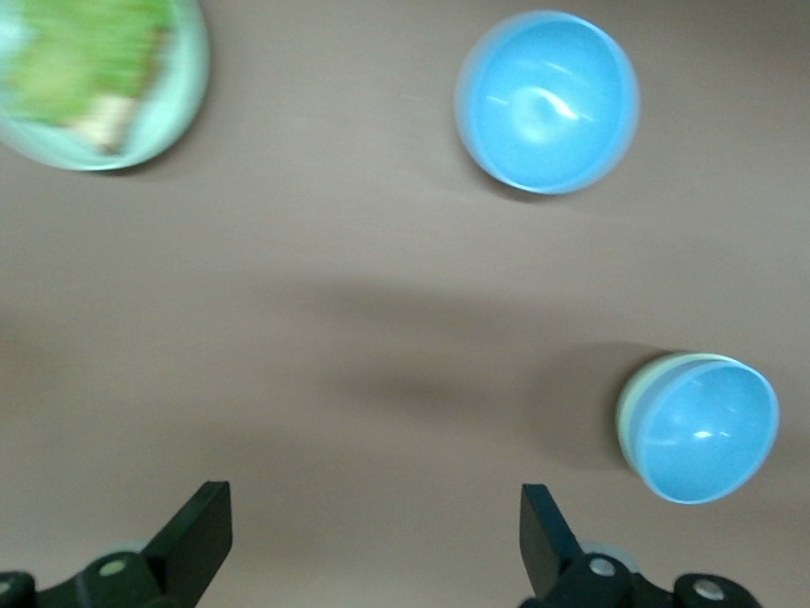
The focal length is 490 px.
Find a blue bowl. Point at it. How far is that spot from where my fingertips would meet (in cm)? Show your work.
Where the fingertips would meet: at (378, 495), depth ≈ 16.4 cm
Blue bowl: at (699, 414), depth ≈ 47.3 cm
Ahead = object depth − fingertip depth = 47.3 − 16.4 = 30.9 cm
Right of the fingertips ≈ 29.3 cm
Down from the fingertips ≈ 4.0 cm
Distance = √(ahead² + right² + down²) = √(30.9² + 29.3² + 4.0²) = 42.8 cm
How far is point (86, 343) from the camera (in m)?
0.493
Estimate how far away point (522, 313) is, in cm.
47.6
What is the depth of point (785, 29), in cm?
42.3
